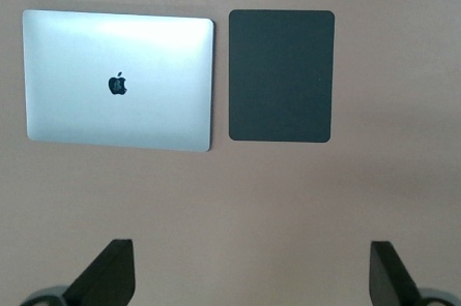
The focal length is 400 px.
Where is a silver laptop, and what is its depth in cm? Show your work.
Position in the image: (122, 80)
Opposite edges: (25, 76), (210, 85)
Size in the image = √((210 - 25)² + (85 - 76)²) = 185 px
True size ≈ 30.2 cm
Distance = focal length × true size / size in the image = 400 × 30.2 / 185 = 65.3 cm
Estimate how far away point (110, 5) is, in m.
0.625
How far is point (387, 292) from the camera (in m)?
0.125
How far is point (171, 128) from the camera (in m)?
0.647
